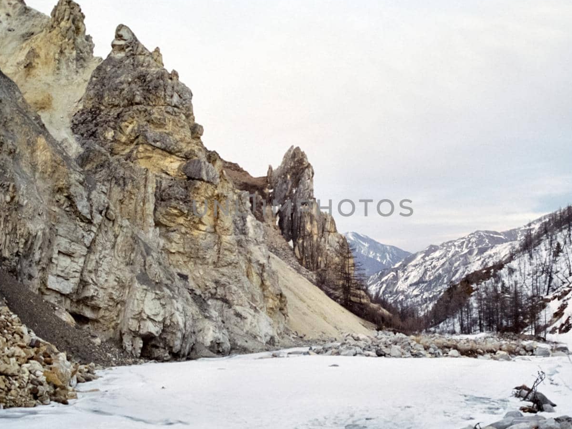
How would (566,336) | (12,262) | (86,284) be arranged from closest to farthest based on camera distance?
1. (12,262)
2. (86,284)
3. (566,336)

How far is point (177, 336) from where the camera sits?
1887 cm

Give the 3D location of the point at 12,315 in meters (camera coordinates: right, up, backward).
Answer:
(-5.70, -2.10, -9.40)

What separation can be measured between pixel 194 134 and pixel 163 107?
274 centimetres

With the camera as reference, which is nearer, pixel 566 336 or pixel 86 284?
pixel 86 284

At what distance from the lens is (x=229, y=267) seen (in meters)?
27.3

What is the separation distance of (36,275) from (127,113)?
13229 millimetres

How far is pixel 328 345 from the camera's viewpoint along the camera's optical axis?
2295 centimetres

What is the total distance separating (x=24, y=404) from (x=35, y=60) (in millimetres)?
28384

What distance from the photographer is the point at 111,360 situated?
49.6 ft

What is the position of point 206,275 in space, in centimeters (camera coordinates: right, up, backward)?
(-466, -356, -2608)

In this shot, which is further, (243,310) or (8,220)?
(243,310)

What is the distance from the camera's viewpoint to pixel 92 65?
3093 cm

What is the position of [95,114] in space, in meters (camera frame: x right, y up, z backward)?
(-11.34, 5.97, -26.53)

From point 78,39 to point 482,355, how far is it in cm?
3268

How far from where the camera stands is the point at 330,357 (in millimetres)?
16453

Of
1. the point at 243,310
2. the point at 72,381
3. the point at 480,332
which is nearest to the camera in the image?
the point at 72,381

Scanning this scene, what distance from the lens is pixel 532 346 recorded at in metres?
27.0

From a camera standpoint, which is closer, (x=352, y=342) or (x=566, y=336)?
(x=352, y=342)

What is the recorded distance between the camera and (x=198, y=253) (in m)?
26.2

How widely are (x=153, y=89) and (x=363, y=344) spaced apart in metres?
19.1

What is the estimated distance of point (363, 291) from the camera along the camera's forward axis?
229ft

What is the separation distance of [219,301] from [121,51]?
17471 mm
